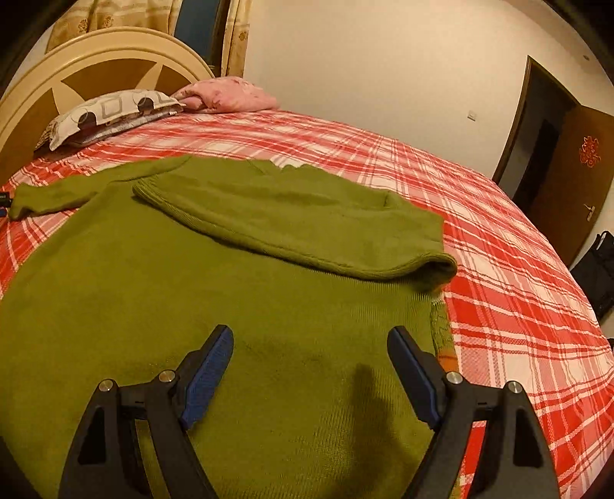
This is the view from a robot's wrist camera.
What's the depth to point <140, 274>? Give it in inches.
Around 5.6 in.
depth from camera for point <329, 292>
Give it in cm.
Around 16.8 cm.
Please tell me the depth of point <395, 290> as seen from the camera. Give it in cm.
Around 17.8 cm.
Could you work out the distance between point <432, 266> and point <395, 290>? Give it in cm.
Around 4.1 cm.
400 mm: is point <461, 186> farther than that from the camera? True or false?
True.
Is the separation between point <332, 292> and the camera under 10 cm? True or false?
False.
